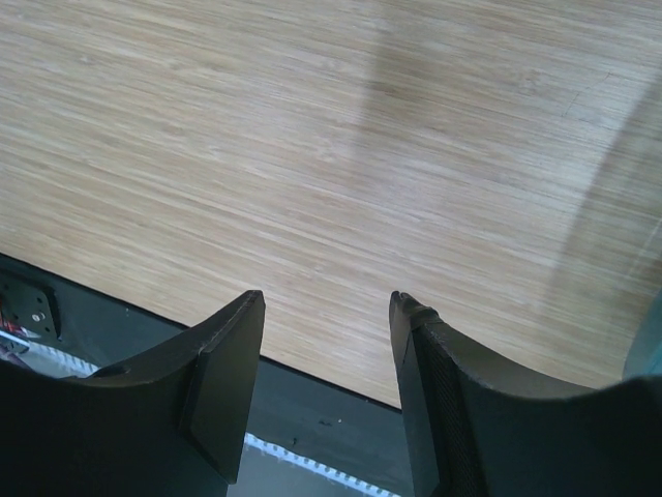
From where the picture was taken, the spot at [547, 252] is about 23.0cm away.
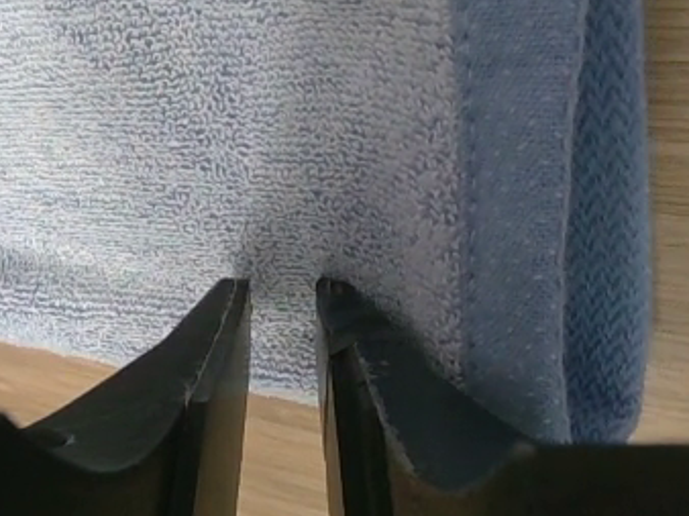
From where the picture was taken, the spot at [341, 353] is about 11.1cm away.
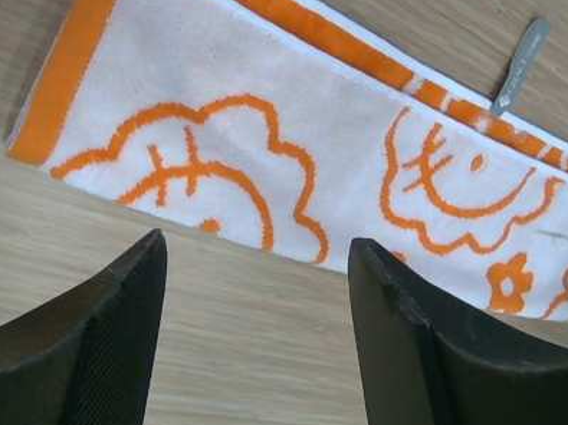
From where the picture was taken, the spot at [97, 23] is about 23.8cm away.
